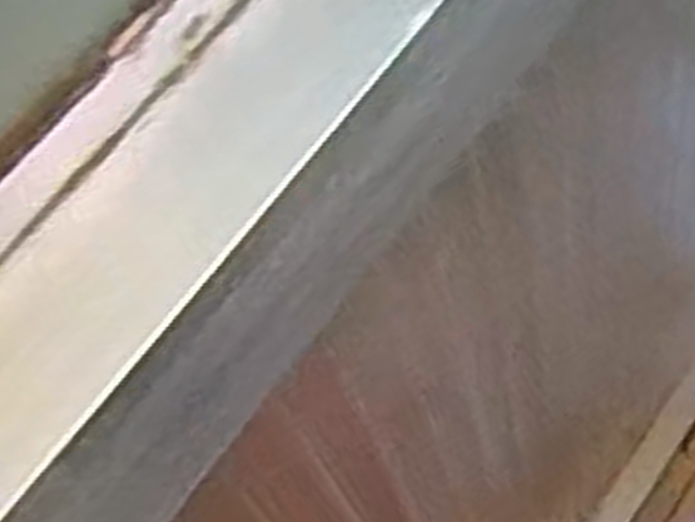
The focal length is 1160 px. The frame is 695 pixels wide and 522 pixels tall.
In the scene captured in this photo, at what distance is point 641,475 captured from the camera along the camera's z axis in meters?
0.775

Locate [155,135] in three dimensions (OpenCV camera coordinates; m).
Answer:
(-0.029, -0.020, 0.204)

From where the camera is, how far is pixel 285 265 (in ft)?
0.683

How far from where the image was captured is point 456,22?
0.216 metres

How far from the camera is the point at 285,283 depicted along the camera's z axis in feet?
0.691

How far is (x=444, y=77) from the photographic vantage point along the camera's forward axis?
0.726 ft

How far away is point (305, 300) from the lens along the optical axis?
0.220 meters

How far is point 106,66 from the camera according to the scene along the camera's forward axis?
197 millimetres

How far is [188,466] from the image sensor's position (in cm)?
21.1

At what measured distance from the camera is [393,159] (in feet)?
0.720
